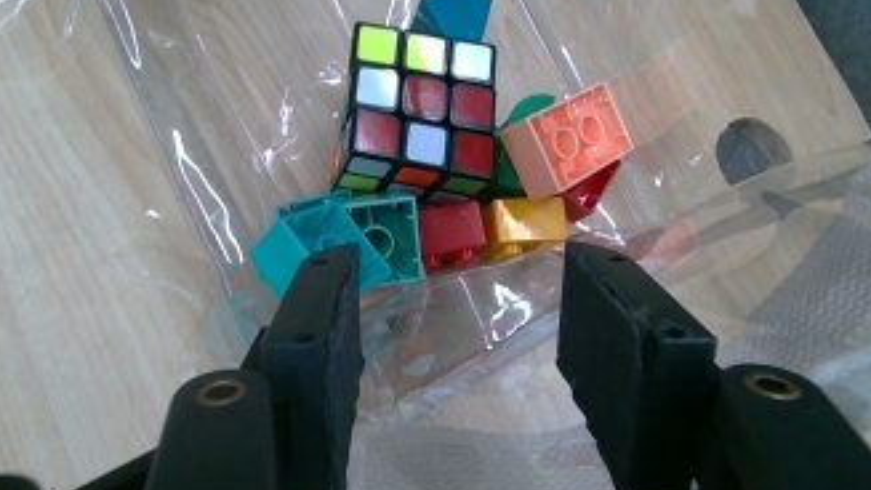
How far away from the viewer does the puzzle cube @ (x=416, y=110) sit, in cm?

about 21.3 cm

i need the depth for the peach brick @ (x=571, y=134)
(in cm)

about 23.9 cm

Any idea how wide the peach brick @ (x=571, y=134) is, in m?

about 0.033 m

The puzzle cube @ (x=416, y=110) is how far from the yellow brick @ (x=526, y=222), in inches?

about 2.7 in

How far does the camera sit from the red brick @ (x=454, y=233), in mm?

about 235 mm

